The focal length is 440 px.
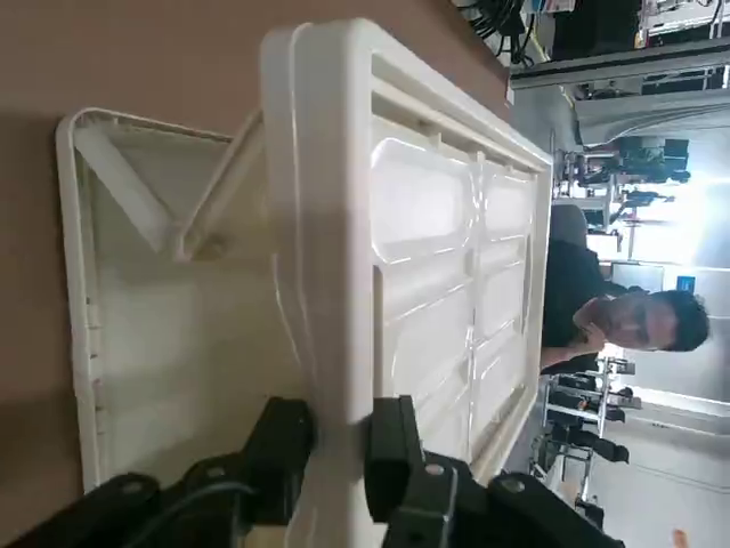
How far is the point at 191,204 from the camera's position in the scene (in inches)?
11.59

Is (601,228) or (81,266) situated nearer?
(81,266)

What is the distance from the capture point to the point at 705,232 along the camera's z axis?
5.72 metres

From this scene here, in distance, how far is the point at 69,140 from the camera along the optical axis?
222mm

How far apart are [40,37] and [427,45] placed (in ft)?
1.60

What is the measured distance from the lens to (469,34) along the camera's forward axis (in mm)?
727

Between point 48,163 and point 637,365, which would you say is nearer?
point 48,163

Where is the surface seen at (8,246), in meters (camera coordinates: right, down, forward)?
(-0.180, -0.016, 0.219)

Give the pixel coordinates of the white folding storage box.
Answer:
[434, 263]

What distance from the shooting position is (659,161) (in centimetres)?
584.9

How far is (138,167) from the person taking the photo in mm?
264

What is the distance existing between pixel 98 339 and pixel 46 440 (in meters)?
0.06

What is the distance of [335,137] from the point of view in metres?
0.11

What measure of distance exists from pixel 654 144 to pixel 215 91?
7006 mm

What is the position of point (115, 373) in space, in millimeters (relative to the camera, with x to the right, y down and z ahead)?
(-149, 56, 258)

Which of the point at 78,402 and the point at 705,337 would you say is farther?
the point at 705,337

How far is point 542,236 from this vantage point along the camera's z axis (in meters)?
0.39

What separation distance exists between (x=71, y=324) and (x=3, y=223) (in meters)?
0.06
